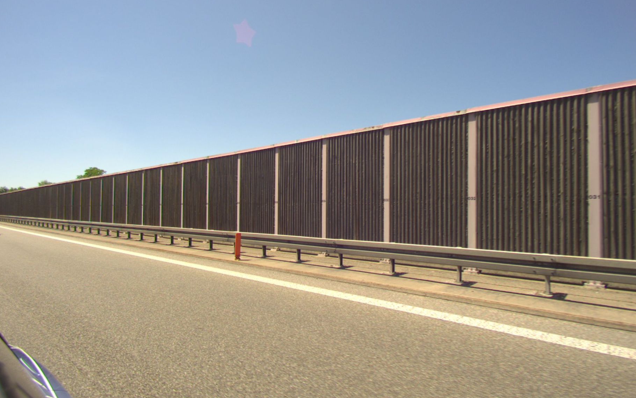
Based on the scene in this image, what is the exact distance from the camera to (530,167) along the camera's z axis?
21.3ft

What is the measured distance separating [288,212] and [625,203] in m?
7.79

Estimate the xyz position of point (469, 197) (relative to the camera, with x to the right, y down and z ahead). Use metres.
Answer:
(3.12, -0.02, 7.18)

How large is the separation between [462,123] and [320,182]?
13.2 feet

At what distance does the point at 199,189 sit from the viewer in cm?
1404

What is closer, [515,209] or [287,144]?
[515,209]

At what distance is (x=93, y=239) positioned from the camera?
52.7 ft

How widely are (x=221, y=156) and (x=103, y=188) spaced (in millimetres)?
12660

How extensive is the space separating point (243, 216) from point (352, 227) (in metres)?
4.62

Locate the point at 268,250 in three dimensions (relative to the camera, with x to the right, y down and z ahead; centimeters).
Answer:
(-155, 159, 1096)

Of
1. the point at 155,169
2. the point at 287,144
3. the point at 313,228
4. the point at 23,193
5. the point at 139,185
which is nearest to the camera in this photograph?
the point at 313,228

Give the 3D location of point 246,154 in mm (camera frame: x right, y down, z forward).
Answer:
(-2493, -1507, 12098)

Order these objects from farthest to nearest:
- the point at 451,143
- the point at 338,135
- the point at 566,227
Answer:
the point at 338,135 → the point at 451,143 → the point at 566,227

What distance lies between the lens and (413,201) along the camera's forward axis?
26.4ft

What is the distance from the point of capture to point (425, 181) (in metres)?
7.85

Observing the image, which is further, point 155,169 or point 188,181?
point 155,169

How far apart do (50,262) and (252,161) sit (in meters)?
6.38

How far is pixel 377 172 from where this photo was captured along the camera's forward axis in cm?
871

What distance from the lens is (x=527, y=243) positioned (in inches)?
256

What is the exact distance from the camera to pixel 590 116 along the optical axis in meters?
5.96

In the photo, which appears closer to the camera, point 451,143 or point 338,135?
point 451,143

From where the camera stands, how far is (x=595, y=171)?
589cm

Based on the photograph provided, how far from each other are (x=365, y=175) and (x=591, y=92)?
15.3 feet
